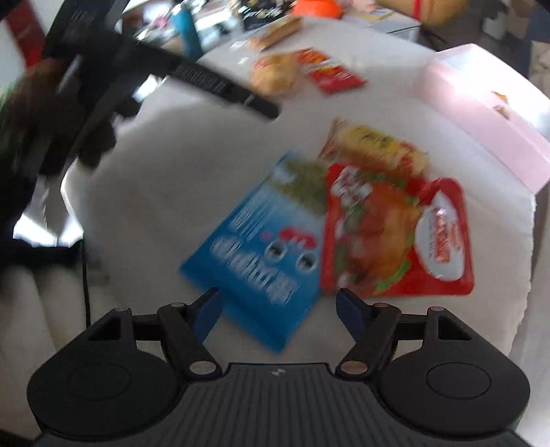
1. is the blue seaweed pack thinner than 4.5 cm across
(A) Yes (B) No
B
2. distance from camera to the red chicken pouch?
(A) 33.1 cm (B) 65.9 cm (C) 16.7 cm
C
